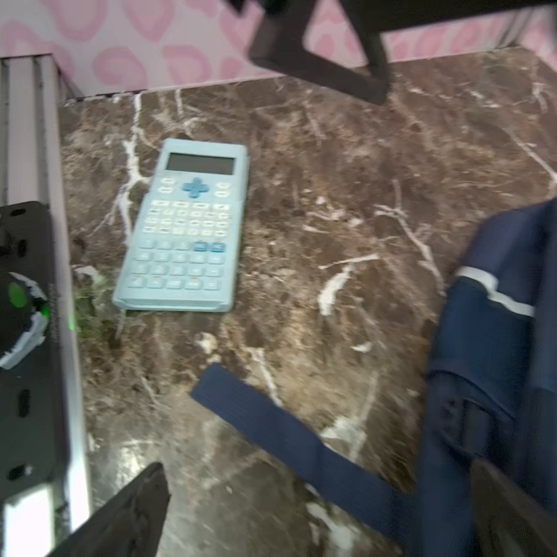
### I'm curious how wide the calculator is. [mm] Just the number.
83

### Tell me the distance from the viewpoint to the navy strap at column 356, row 490. [mm] Just the number.
193

